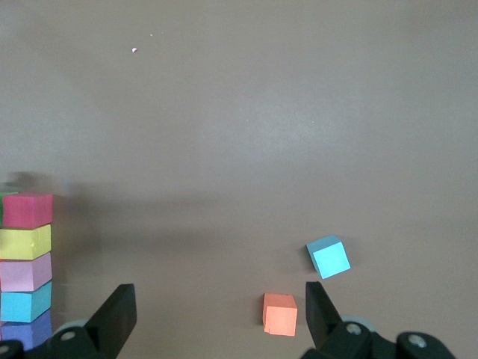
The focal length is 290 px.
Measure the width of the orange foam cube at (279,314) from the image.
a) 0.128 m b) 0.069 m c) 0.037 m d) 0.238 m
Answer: b)
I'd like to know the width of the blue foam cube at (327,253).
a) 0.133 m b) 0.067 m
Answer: b)
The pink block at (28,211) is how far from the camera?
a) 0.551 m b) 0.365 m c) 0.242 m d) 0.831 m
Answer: a)
